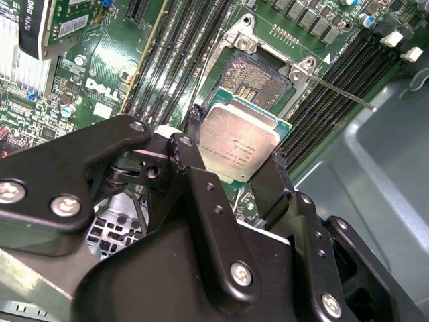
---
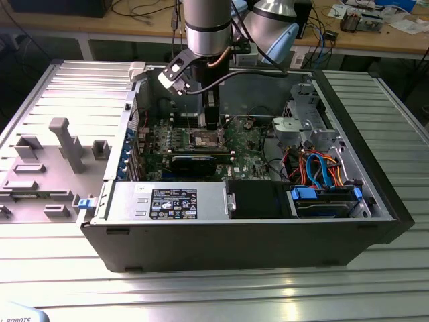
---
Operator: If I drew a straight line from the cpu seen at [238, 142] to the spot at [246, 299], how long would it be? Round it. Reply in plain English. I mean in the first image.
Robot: Estimated: 9 centimeters.
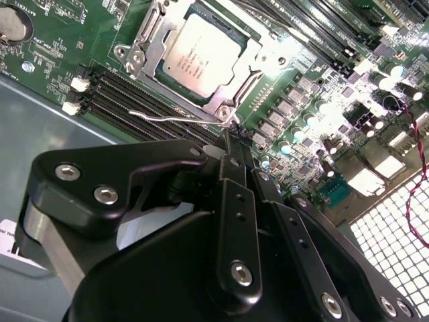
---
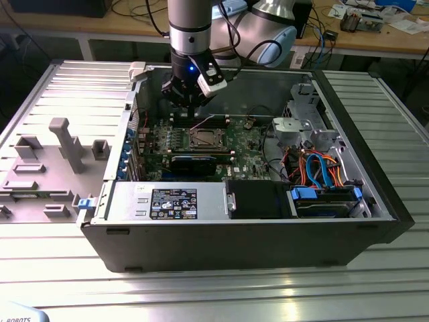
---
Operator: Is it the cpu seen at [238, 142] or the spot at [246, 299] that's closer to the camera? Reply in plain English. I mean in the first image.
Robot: It looks like the spot at [246, 299] is nearer.
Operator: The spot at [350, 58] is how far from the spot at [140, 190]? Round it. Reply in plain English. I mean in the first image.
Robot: Around 22 centimeters, point to point.
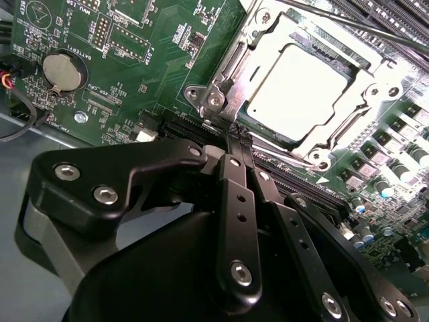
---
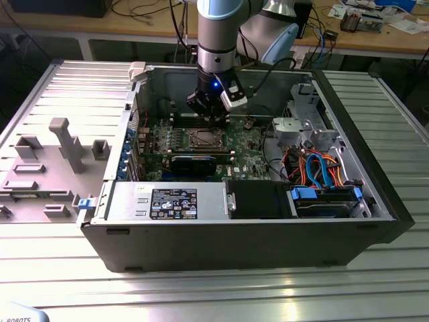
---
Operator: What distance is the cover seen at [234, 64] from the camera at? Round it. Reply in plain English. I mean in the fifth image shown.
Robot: Depth: 13 centimeters.
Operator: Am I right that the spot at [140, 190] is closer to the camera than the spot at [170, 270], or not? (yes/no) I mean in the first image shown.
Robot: no
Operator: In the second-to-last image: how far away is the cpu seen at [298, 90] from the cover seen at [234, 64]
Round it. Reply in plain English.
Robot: About 4 centimeters apart.
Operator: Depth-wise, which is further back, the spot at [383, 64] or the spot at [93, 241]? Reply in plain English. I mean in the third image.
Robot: That would be the spot at [383, 64].
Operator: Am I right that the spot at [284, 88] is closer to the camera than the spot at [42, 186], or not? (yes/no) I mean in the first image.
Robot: no
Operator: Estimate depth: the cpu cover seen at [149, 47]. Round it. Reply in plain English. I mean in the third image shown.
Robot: Maybe 17 centimeters.
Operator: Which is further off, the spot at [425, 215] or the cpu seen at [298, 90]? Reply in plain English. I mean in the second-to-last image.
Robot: The farther one is the spot at [425, 215].
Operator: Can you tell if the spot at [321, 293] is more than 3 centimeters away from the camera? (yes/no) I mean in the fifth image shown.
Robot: yes
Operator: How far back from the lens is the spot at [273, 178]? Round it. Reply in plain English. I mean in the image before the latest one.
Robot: Maybe 18 centimeters.
